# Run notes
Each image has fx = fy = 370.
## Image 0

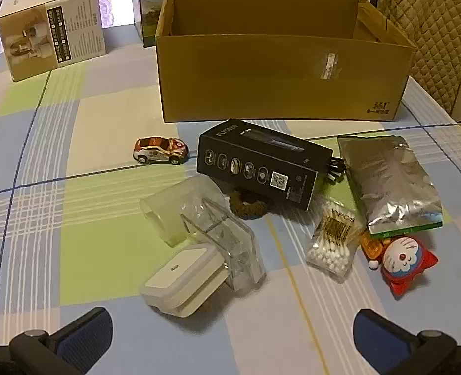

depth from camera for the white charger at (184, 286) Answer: 25.7 cm
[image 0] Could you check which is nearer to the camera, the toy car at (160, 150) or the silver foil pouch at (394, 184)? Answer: the silver foil pouch
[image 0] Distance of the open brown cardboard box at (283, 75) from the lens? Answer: 44.2 cm
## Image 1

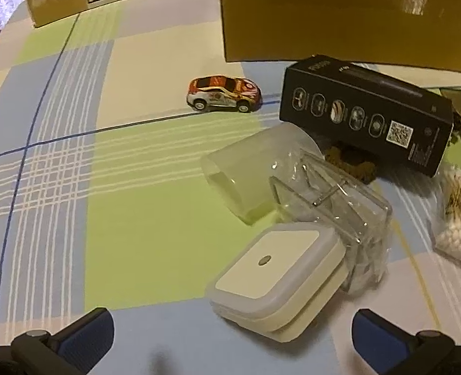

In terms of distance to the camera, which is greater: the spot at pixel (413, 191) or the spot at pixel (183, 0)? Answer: the spot at pixel (183, 0)
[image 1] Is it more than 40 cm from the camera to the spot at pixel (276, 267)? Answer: nope
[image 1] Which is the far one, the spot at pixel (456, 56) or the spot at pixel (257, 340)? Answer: the spot at pixel (456, 56)
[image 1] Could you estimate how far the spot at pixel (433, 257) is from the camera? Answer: 22.1 cm
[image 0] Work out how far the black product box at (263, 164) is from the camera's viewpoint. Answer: 35.5 cm
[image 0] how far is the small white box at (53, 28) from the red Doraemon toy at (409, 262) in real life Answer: 61.8 cm
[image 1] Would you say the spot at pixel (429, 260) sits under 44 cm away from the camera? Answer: yep
